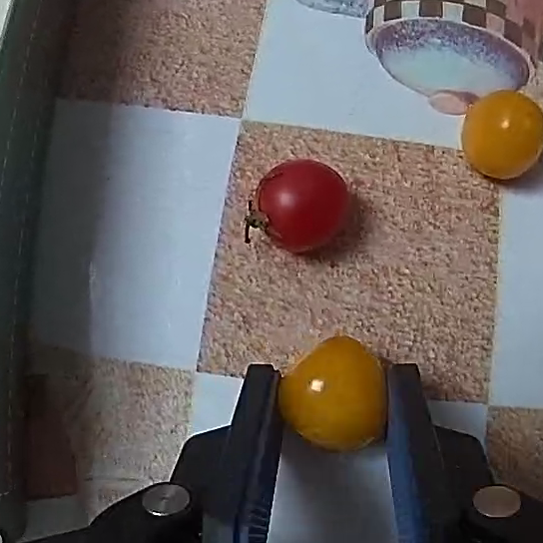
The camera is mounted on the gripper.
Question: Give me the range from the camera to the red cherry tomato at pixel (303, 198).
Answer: approximately 12.7 centimeters

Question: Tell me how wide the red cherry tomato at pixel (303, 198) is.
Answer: approximately 2.0 centimeters

